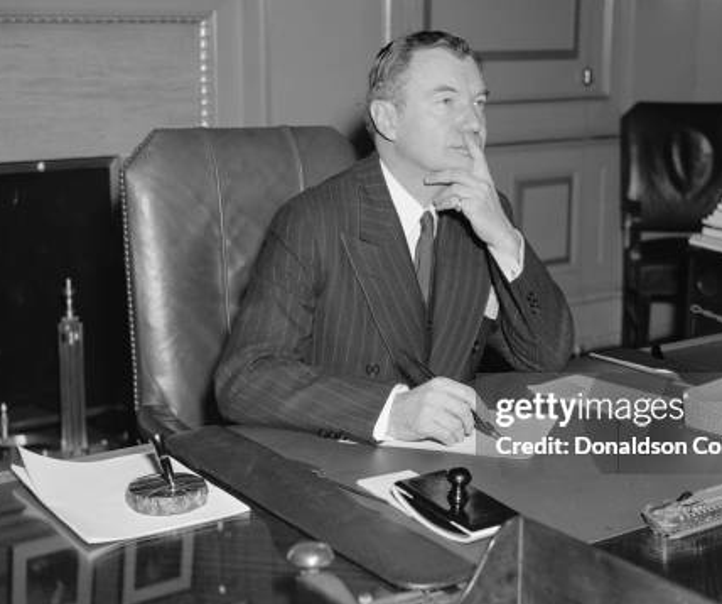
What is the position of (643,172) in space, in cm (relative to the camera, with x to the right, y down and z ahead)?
(102, -47, 435)

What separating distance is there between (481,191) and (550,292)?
0.24m

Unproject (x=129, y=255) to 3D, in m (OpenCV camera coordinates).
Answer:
(-0.41, -0.08, 2.12)

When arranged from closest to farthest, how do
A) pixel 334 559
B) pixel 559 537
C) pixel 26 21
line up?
1. pixel 559 537
2. pixel 334 559
3. pixel 26 21

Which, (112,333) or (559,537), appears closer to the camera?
(559,537)

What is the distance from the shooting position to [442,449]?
1.65 m

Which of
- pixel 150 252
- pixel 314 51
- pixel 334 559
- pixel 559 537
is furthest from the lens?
pixel 314 51

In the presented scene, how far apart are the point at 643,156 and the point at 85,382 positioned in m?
2.13

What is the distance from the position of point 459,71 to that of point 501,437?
0.81 m

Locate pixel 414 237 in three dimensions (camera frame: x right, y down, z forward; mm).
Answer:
(99, -121, 2243)

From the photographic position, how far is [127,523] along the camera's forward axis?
137 cm

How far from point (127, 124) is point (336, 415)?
194cm

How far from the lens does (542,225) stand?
4.67 m

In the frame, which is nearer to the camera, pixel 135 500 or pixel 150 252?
pixel 135 500

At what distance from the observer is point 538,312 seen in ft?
7.21

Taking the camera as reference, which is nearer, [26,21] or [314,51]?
[26,21]

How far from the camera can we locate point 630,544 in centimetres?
133

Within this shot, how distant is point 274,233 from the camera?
216 centimetres

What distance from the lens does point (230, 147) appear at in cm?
223

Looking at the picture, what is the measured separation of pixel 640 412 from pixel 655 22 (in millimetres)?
3431

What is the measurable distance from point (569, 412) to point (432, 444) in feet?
0.80

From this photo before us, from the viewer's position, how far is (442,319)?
7.20ft

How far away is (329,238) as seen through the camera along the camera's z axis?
7.07 feet
